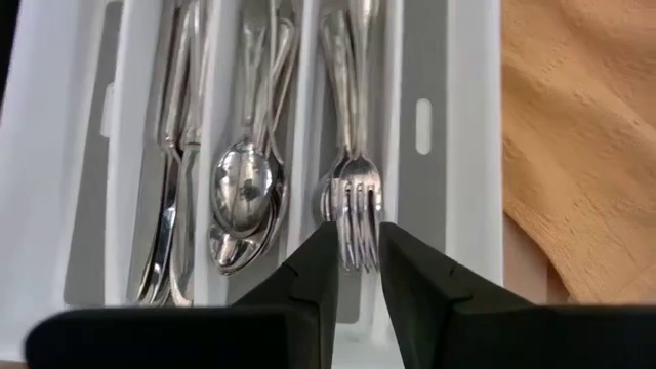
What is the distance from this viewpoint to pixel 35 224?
221 mm

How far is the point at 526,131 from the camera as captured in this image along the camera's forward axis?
24.7 centimetres

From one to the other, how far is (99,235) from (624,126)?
0.38m

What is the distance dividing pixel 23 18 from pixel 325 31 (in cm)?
19.6

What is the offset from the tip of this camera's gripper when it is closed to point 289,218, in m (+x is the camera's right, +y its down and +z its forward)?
(-0.034, 0.004, 0.106)

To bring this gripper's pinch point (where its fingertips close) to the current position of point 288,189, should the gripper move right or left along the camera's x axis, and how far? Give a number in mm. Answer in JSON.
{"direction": "left", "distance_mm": 35}

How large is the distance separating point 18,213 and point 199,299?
4.97 inches

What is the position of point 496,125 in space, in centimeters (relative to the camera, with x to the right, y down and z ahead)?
(10.4, -3.5, 20.3)

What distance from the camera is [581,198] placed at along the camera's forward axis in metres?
0.24

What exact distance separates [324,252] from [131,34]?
0.741 feet

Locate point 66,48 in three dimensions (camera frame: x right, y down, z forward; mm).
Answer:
(-187, -97, 238)

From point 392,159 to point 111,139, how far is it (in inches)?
7.28

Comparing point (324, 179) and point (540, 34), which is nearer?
point (324, 179)

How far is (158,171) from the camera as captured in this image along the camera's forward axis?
23.8 cm

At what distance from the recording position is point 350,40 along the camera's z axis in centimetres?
23.5

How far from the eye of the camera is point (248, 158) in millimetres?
222

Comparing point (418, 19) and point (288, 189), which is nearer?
point (288, 189)

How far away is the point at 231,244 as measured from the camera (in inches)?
8.18

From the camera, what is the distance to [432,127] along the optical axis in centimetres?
24.9

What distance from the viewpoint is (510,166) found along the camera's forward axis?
9.57 inches

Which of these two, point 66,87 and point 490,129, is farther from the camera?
point 66,87

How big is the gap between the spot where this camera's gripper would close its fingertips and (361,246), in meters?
0.11

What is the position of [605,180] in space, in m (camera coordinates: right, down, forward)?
(0.203, -0.002, 0.241)

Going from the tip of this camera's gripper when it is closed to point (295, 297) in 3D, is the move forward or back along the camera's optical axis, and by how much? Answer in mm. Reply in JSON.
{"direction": "back", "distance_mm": 49}

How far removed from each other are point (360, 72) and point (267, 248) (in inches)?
5.20
